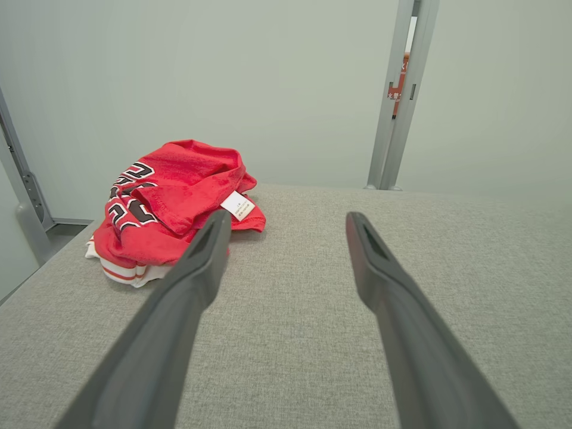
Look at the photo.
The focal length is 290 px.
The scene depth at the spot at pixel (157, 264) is 24.4 cm.
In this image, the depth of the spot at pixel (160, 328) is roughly 6.4 cm.
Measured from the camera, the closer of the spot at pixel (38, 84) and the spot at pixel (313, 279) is the spot at pixel (313, 279).
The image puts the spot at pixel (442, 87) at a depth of 65.8 cm.
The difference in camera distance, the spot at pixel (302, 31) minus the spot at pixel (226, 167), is 25.3 cm.
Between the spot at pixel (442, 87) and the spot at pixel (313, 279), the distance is 61.2 cm.
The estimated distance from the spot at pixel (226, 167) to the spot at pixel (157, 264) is 15.5 cm.
